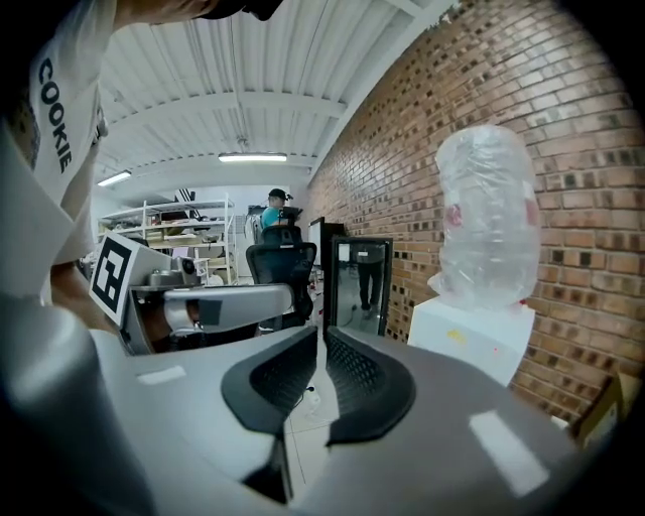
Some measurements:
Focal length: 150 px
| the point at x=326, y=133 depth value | 6.8 feet |
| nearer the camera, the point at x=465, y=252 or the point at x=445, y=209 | the point at x=465, y=252 |
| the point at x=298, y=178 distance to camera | 10.6 feet |
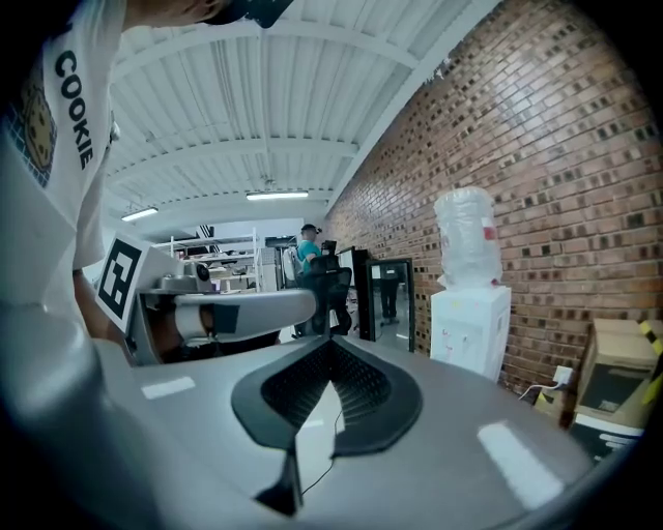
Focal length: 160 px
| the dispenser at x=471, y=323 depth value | 1.5 feet |
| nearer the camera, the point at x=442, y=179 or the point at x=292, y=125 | the point at x=442, y=179 |
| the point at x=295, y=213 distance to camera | 11.8 feet |
